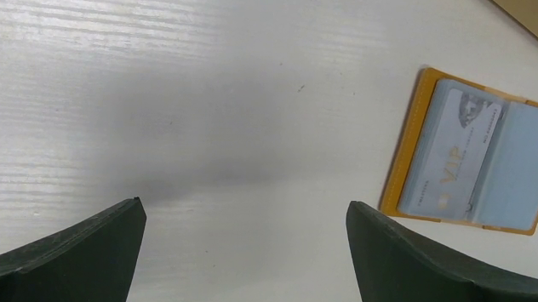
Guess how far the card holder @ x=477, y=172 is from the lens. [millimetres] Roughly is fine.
268
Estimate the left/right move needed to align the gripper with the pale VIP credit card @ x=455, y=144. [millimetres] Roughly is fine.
140 to the right
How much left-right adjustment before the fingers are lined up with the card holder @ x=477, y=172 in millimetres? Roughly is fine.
164 to the right
